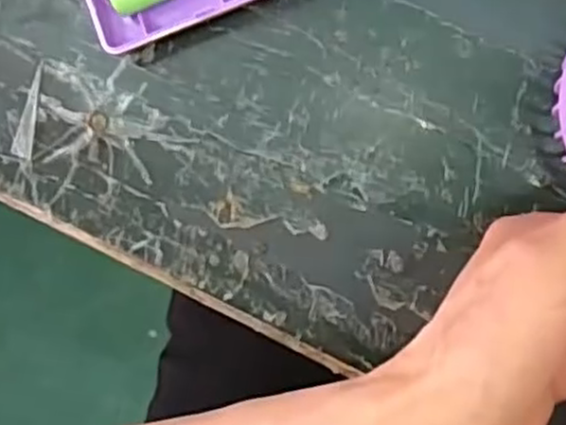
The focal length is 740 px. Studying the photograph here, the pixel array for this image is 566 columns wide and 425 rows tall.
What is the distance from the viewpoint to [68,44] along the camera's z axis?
1.048 feet

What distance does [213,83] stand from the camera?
12.10 inches

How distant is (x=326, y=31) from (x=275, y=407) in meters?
0.147

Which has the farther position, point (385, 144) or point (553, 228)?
point (385, 144)

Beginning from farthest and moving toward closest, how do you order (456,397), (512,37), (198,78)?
(198,78), (512,37), (456,397)

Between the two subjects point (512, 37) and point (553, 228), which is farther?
point (512, 37)

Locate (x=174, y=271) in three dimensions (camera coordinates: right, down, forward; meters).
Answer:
(-0.044, 0.024, 0.313)

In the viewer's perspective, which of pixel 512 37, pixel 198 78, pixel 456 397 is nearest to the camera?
pixel 456 397

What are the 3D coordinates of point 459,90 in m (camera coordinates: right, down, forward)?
(0.070, -0.048, 0.285)

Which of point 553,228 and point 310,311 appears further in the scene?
point 310,311

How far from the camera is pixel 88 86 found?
31.7cm

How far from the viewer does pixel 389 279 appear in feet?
0.970

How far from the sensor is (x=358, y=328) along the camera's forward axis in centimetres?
29.9

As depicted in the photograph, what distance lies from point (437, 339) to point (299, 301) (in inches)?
3.57

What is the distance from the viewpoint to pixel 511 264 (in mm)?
210

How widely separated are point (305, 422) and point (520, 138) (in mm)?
136

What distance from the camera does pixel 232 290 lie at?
12.18 inches

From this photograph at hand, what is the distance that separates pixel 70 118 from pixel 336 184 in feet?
0.381

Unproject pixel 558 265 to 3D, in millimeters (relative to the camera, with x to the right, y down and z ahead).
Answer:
(78, 15, 205)

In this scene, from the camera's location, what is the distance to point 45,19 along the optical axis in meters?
0.321

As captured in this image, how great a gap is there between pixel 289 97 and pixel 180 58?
0.162 ft

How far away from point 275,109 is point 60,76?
0.094 metres

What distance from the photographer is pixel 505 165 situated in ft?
0.930
